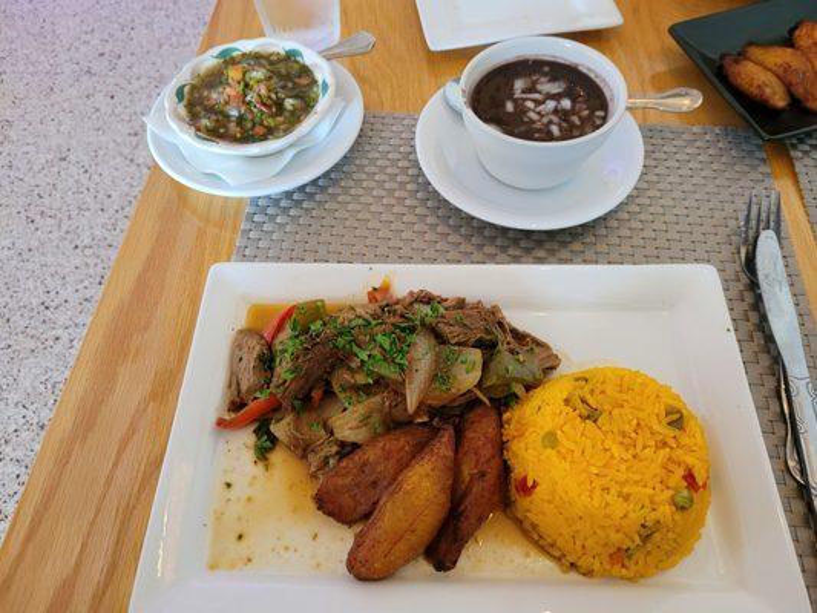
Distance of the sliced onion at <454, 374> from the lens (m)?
~0.468 metres

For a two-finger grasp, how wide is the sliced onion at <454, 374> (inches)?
~0.9 inches

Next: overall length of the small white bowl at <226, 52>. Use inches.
~4.4 inches

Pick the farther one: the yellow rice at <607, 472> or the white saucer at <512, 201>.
the white saucer

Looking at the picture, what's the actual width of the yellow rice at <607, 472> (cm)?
~10.2 centimetres

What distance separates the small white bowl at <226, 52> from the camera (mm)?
~614 millimetres

